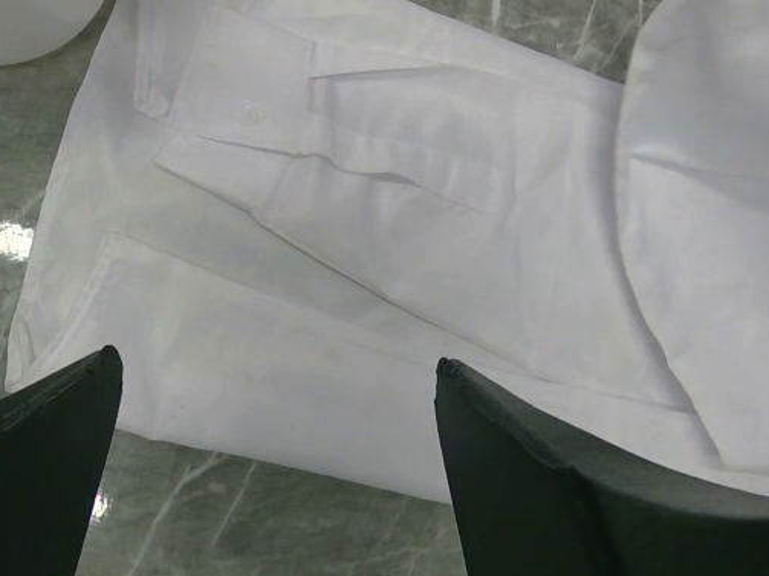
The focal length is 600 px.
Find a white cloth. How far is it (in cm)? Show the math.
Location: (416, 155)
Endpoints: (371, 484), (517, 46)
Apparent size = √((517 − 371)² + (484 − 46)²) = 462 px
Physical size ≈ 26.5 cm
Depth = focal length × physical size ÷ apparent size = 600 × 26.5 ÷ 462 = 34.4 cm
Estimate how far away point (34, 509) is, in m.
0.103
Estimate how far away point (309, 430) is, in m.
0.302
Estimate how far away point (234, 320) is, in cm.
29.8
